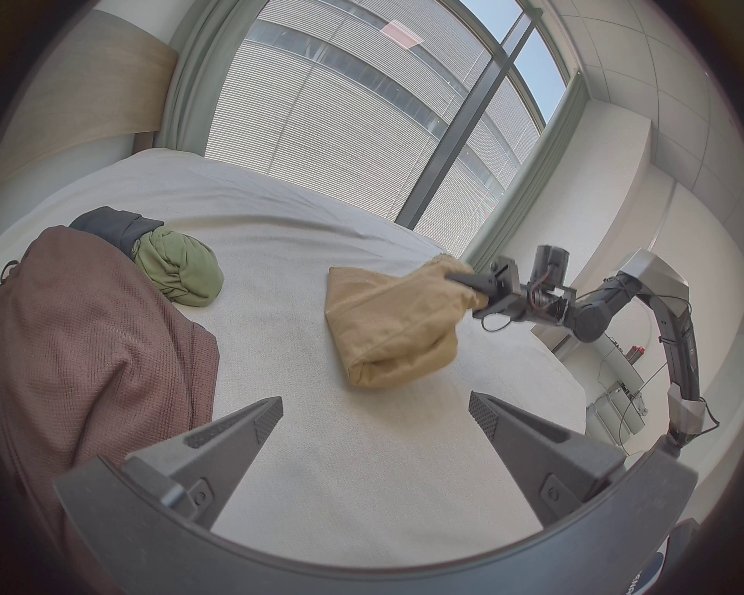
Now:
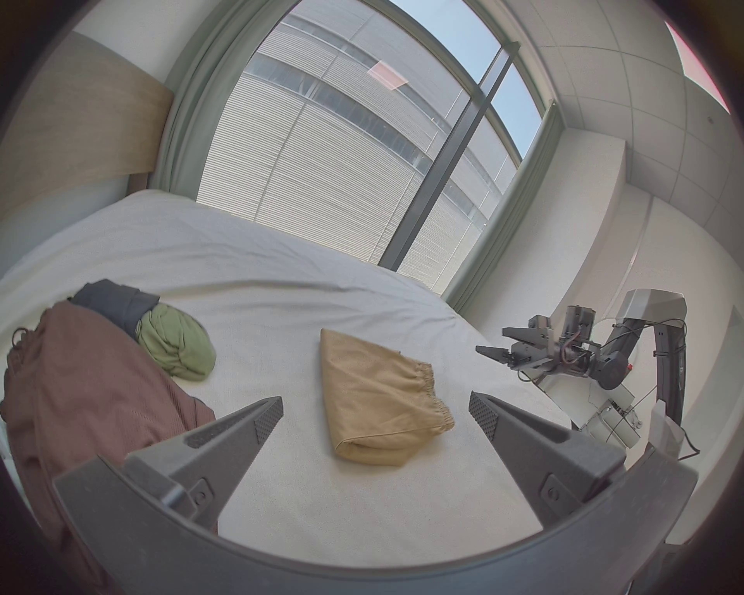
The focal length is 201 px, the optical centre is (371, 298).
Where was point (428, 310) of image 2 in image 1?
hidden
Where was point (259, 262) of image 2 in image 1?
[272, 210]
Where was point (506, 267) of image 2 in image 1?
[521, 240]
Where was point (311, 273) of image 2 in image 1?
[325, 224]
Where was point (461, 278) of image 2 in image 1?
[475, 248]
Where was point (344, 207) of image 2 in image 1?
[357, 168]
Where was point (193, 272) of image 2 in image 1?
[202, 210]
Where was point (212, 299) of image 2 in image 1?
[222, 233]
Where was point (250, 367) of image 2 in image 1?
[261, 295]
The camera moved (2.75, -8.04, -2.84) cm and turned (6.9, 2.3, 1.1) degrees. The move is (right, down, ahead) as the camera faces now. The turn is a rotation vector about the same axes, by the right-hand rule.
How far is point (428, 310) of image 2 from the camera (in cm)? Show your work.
In image 1: hidden, so can't triangulate
Depth by eye ≈ 104.8 cm
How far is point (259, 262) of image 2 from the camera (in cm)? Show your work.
In image 1: (272, 210)
Lens distortion: too large to triangulate
Depth by eye ≈ 57.3 cm
